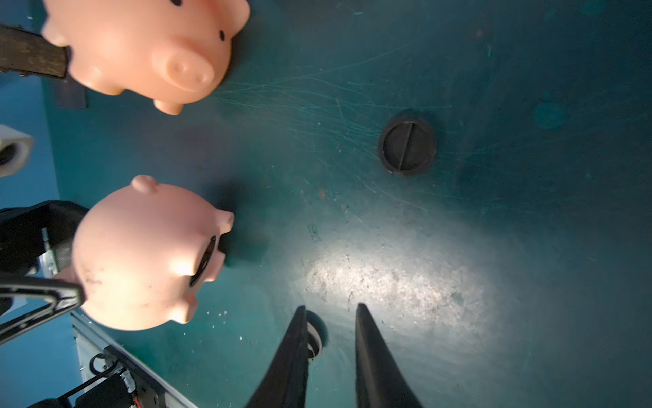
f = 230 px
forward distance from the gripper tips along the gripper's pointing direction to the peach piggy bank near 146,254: 68 millimetres
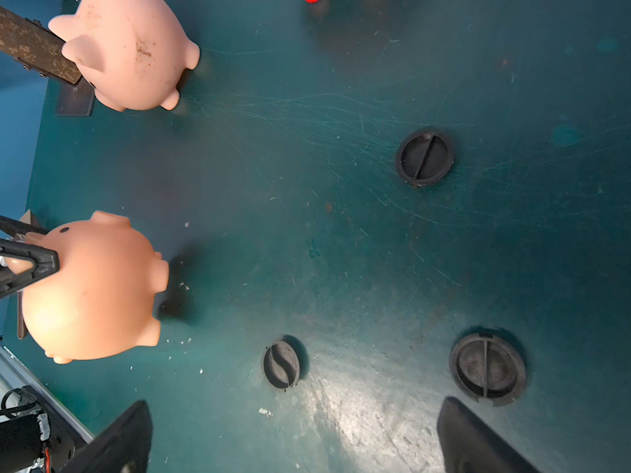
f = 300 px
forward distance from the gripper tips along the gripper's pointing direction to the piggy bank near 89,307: 129 millimetres
